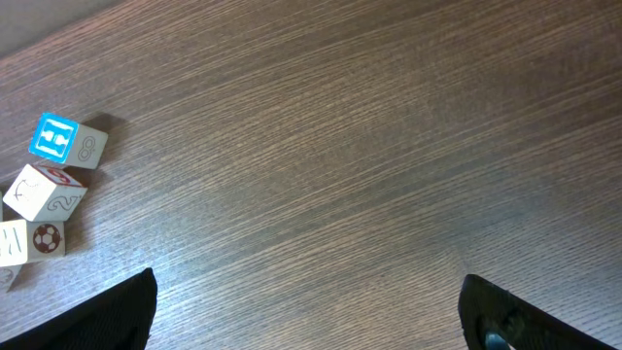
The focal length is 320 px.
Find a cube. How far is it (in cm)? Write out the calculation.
Pixel: (68, 142)
Endpoints: (61, 163), (75, 122)
Apparent size = √((75 − 61)² + (163 − 122)²) = 43 px
Physical size ≈ 2.9 cm
Depth = focal length × physical size ÷ apparent size = 320 × 2.9 ÷ 43 = 21.6 cm
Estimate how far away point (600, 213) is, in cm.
21.0
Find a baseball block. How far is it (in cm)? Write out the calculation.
Pixel: (31, 239)
Endpoints: (30, 222), (33, 261)
Apparent size = √((33 − 30)² + (261 − 222)²) = 39 px
Physical size ≈ 2.6 cm
Depth = focal length × physical size ÷ apparent size = 320 × 2.6 ÷ 39 = 21.3 cm
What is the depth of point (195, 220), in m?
0.232
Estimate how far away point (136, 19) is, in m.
0.256
